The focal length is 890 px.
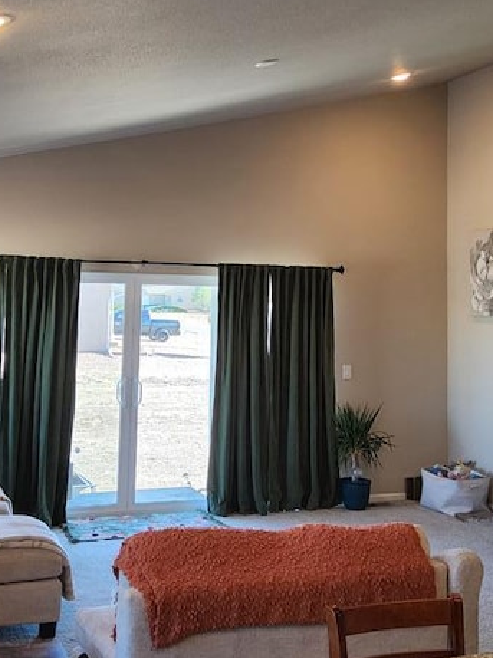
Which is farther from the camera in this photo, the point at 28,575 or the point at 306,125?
the point at 306,125

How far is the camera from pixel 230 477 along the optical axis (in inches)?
287

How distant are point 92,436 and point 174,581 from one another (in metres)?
4.13

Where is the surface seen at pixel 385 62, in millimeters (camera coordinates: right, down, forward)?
(939, -1795, 5844)

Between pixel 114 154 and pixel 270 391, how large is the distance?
232 centimetres

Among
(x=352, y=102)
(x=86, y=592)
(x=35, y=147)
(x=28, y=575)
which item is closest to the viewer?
(x=28, y=575)

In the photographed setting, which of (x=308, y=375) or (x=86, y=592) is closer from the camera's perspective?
(x=86, y=592)

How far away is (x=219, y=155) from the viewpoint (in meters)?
7.29

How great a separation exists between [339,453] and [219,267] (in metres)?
1.92

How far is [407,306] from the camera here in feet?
26.3

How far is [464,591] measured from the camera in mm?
3392

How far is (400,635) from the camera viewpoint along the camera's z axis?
3377 mm

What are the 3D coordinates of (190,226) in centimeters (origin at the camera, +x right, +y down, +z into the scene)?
(-46, -85, 725)

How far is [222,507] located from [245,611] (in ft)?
13.7

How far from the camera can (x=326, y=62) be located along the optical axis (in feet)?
17.3

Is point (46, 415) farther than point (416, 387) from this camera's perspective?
No

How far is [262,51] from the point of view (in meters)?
4.46

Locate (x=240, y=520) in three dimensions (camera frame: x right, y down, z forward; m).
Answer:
(-0.05, 1.50, 7.14)

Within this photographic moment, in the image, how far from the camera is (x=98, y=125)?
19.6ft

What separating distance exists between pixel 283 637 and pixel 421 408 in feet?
16.9

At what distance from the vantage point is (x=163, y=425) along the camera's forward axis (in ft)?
24.0

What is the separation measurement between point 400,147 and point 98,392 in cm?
345

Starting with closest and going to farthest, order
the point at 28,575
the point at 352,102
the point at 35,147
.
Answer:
1. the point at 28,575
2. the point at 35,147
3. the point at 352,102
